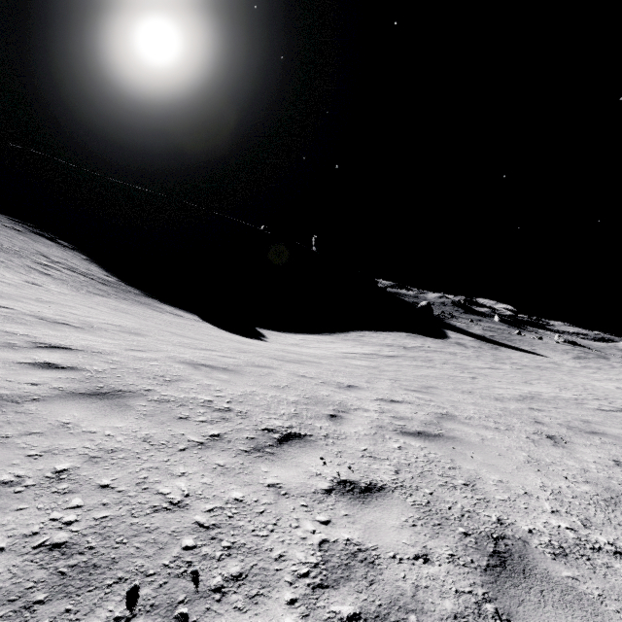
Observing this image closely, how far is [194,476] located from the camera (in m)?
2.45

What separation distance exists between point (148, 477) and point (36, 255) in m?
30.3

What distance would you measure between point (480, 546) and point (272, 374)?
16.0 feet

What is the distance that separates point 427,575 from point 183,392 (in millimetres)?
3463

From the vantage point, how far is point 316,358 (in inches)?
551

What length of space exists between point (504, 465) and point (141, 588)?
4.44 metres

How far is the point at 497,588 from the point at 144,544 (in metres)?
2.20

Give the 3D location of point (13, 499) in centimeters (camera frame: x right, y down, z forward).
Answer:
(-174, 110, 182)

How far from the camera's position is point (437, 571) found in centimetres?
203

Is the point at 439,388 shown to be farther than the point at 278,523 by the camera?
Yes

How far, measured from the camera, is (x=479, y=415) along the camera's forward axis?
7.03 meters

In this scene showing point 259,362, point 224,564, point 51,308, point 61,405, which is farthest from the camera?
point 51,308

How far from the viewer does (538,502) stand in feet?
10.9

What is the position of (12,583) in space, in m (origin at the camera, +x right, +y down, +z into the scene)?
(-1.33, 1.21, 1.38)

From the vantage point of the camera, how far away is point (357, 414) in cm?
522

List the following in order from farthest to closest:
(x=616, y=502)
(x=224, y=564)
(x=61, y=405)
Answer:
1. (x=616, y=502)
2. (x=61, y=405)
3. (x=224, y=564)

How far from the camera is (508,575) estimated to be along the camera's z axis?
213 cm

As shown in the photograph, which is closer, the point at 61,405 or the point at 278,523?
the point at 278,523

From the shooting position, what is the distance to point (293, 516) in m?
2.25

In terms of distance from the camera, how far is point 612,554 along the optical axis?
8.73ft

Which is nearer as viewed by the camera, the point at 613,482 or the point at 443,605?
the point at 443,605

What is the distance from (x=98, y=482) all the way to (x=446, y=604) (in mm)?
2313

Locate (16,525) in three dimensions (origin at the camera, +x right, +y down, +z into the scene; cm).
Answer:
(-158, 114, 166)
